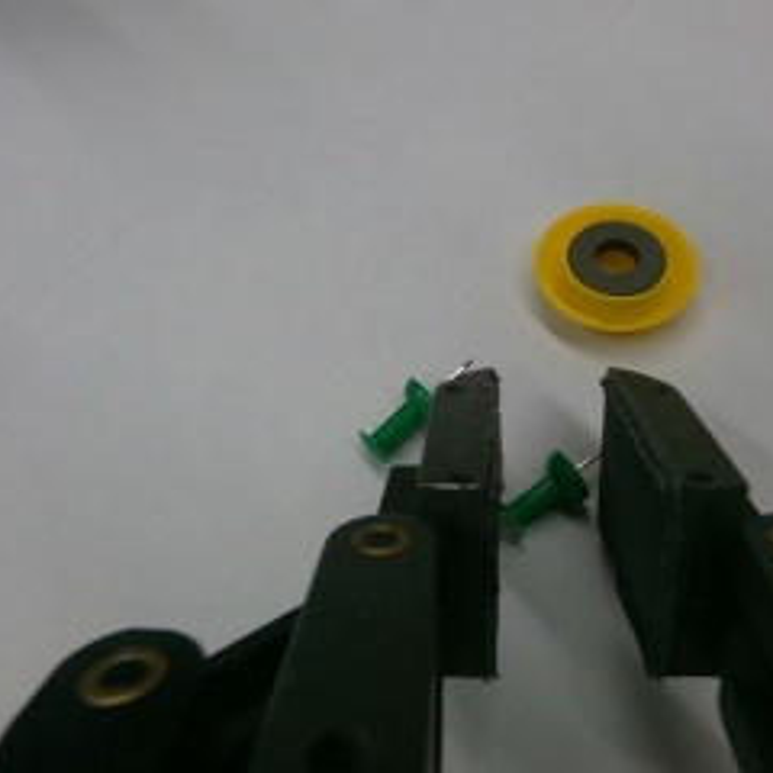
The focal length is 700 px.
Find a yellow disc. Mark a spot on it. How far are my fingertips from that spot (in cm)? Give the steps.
Where the fingertips would meet: at (546, 427), depth ~ 11.2 cm
Yellow disc: at (620, 272), depth ~ 12.6 cm
Ahead = object depth - fingertip depth = 12.6 - 11.2 = 1.4 cm
Right of the fingertips ~ 1.4 cm
Down from the fingertips ~ -2.7 cm
Straight-line distance = sqrt(ahead**2 + right**2 + down**2) = sqrt(1.4**2 + 1.4**2 + (-2.7)**2) = 3.3 cm
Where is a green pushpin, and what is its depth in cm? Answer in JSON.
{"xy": [555, 491], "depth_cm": 10.9}
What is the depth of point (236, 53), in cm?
17.2
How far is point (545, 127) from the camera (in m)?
0.153
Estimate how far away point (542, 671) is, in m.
0.098
